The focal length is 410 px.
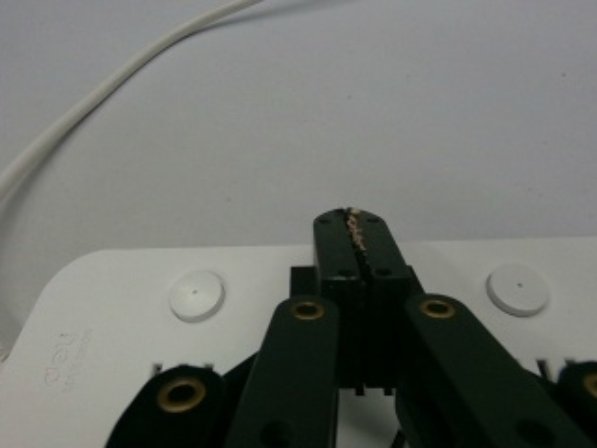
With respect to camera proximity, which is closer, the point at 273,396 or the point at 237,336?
the point at 273,396

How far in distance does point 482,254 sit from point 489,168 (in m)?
0.079

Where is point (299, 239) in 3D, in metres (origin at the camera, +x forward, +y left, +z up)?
(0.159, 0.000, -0.006)

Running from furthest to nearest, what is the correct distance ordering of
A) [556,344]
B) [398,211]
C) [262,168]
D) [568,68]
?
[568,68] → [262,168] → [398,211] → [556,344]

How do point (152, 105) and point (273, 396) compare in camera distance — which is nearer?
point (273, 396)

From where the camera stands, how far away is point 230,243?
159mm

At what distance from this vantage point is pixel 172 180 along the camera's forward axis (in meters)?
0.185

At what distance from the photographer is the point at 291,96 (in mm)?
220

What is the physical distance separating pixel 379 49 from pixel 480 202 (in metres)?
0.130

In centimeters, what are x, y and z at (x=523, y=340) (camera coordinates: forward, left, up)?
(9.7, -5.5, -2.8)

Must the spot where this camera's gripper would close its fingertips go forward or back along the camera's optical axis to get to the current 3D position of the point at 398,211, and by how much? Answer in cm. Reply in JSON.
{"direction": "forward", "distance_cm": 5.2}

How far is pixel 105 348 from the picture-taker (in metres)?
0.103

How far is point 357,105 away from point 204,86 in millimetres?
88

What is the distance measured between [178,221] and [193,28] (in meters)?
0.166

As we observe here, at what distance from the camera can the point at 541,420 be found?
0.156 ft

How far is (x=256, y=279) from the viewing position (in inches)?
4.47

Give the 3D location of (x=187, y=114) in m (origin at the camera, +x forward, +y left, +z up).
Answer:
(0.215, 0.058, 0.058)

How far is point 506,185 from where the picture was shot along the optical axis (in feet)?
0.554

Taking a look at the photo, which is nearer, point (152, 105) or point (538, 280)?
point (538, 280)

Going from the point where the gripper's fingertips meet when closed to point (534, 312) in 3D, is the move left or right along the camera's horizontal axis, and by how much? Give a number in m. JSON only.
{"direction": "right", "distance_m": 0.048}

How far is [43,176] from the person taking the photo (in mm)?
191

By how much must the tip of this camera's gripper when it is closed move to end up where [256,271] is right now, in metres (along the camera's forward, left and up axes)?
(0.003, 0.024, -0.007)

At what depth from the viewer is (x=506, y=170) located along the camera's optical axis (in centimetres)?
17.5

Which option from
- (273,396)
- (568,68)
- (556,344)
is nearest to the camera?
(273,396)

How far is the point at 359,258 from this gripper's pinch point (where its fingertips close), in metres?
0.026

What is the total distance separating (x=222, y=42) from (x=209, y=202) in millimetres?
142

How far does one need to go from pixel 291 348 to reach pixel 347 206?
111mm
